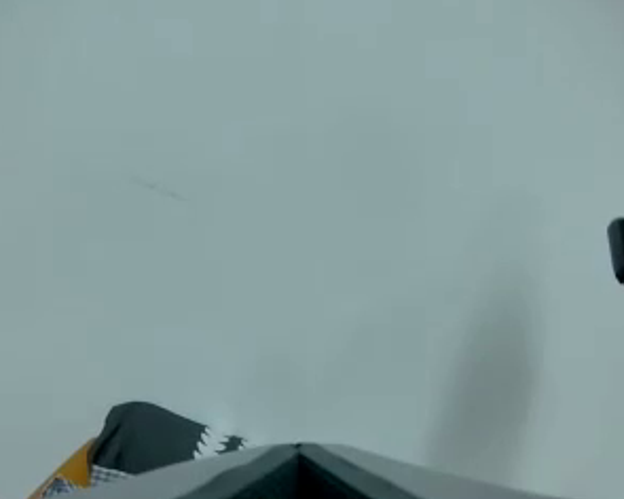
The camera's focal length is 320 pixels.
The camera is separated from the surface at (479, 451) by 51.2 centimeters.
The straight-line distance between the surface at (240, 434) and the surface at (206, 197) is 39.5 centimeters.
From the lens, the surface at (386, 113) is about 46.6 centimeters away.
The camera is separated from the surface at (328, 373) by 48.2 centimeters.
In this image, the depth of the surface at (286, 45) is roughly 45.1 centimeters.
The z-distance from the camera to the surface at (206, 197) is 45.6 centimeters.
